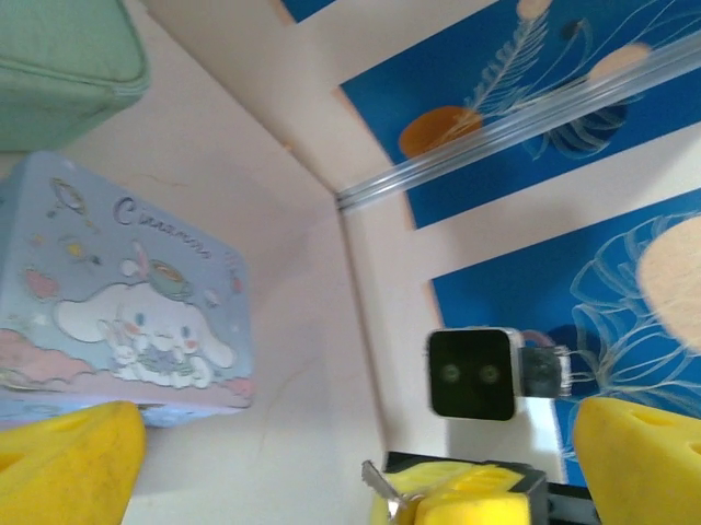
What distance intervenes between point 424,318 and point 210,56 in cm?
55.6

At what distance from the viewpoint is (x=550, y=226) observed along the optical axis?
0.764 meters

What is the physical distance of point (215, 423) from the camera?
1.218 ft

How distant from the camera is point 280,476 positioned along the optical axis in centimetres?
42.6

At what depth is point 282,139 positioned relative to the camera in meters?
0.764

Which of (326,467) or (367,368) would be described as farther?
(367,368)

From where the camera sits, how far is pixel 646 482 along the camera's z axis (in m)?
0.073

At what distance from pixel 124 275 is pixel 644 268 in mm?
736

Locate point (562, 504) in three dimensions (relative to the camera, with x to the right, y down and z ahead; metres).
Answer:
(0.082, 0.094, 0.165)

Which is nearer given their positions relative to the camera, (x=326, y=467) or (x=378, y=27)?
(x=326, y=467)

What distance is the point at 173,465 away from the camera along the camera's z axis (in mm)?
318

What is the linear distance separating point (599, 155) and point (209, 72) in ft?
2.199

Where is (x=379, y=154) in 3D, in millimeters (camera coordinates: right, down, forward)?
(56, -213, 854)

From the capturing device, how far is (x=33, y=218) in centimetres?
20.8

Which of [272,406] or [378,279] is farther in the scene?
[378,279]

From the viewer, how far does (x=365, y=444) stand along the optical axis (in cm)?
62.2

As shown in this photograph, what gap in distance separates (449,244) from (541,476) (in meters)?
0.695

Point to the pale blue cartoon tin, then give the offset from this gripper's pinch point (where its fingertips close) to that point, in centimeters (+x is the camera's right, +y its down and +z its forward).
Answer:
[122, 306], offset (-12.8, -1.0, 14.3)
